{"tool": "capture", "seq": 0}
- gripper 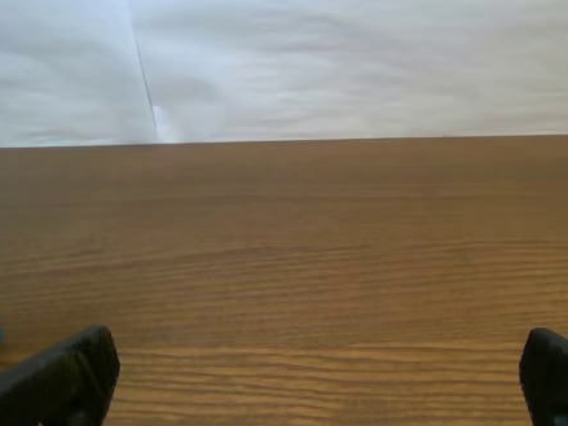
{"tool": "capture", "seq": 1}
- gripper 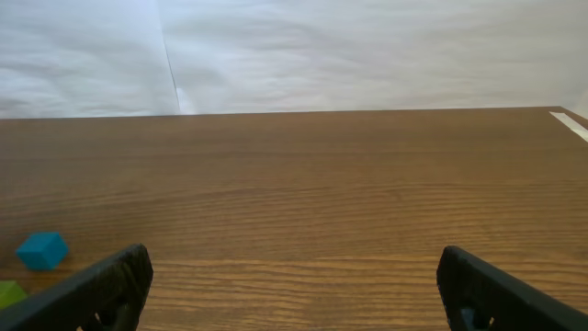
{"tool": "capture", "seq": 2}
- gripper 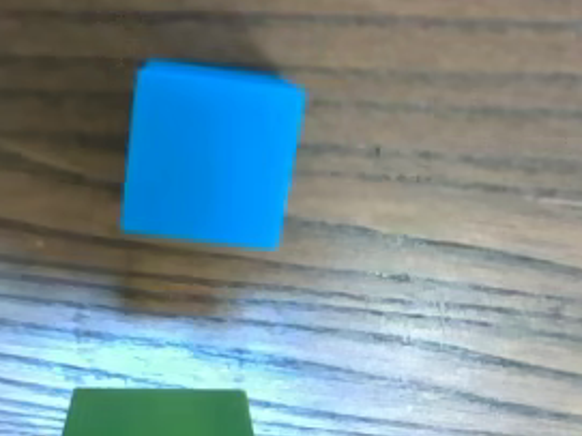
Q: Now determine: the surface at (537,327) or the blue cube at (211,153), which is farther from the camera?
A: The surface at (537,327).
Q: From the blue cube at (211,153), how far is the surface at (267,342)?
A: Roughly 5.4 centimeters.
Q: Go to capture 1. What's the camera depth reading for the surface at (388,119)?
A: Roughly 59.3 centimeters.
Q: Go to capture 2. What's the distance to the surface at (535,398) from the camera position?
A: Roughly 16.2 centimeters.
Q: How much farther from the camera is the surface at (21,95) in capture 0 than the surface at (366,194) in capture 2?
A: 48.1 centimeters.
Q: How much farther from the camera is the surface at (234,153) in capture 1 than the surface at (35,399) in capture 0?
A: 41.8 centimeters.
